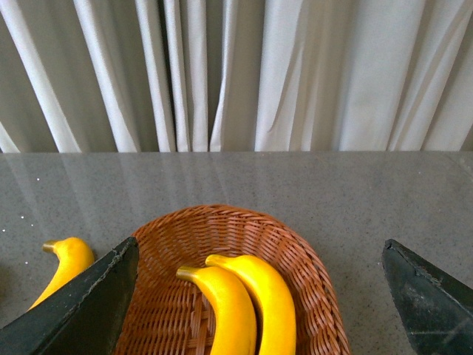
how far should the hand go to the side and up or down to be in front of the banana basket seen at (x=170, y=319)
80 mm left / 219 mm down
Determine the axial distance between the fingertips and the banana basket.
~123 mm
